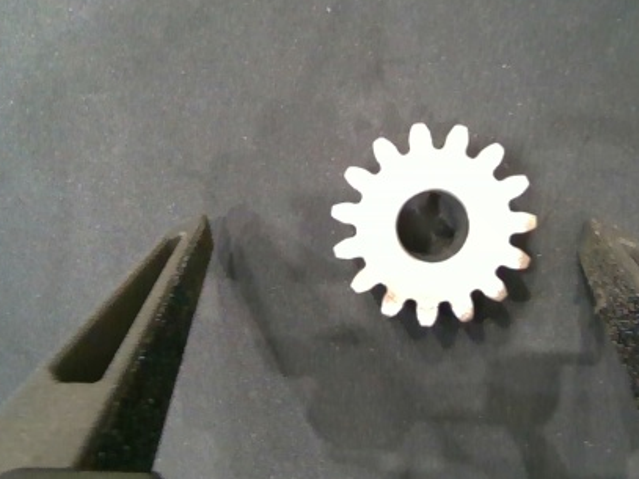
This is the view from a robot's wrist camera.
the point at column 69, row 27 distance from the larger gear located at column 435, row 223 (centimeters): 10.7
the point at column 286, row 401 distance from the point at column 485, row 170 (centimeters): 7.9
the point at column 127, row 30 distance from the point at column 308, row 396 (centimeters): 10.6
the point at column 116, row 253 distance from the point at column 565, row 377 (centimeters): 12.3
